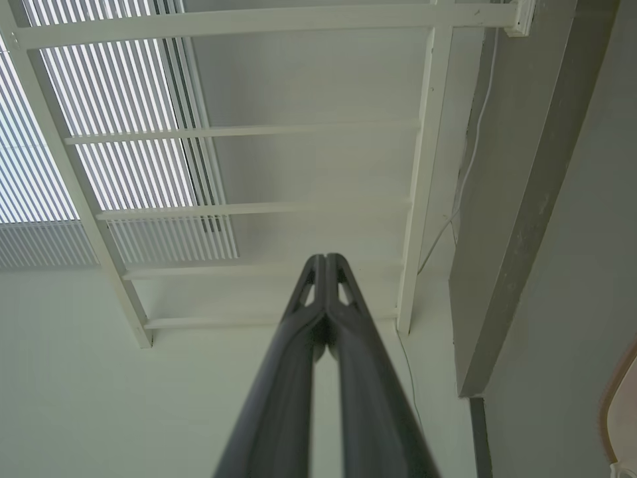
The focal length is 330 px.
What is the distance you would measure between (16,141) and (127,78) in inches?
20.43

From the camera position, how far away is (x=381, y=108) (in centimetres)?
92.4

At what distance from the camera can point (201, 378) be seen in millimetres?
1021

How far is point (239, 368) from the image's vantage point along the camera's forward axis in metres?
1.028

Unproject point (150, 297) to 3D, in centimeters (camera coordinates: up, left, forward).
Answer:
(-19.6, 56.1, 107.2)

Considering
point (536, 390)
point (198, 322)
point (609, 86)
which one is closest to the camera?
point (609, 86)

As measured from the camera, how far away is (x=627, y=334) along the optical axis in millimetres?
500

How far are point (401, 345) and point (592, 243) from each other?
0.618 metres

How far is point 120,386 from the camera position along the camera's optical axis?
3.338 feet

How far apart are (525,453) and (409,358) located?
0.363 meters

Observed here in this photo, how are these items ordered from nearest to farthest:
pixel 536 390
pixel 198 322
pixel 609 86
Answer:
pixel 609 86, pixel 536 390, pixel 198 322

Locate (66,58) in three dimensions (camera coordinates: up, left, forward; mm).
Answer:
(409, 573, 705)

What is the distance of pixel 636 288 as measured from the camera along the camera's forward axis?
48.4cm

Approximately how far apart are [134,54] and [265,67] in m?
0.314

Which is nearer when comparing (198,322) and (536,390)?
(536,390)

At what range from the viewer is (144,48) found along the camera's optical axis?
0.708 meters

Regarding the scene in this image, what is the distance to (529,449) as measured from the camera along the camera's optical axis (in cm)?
77.0

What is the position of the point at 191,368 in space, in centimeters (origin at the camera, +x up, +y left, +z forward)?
(-41.6, 40.7, 103.1)

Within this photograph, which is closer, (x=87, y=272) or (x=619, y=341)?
(x=619, y=341)

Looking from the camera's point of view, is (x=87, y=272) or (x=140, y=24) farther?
(x=87, y=272)

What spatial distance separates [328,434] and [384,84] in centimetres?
102.9

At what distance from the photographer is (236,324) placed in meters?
1.050

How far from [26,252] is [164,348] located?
659mm
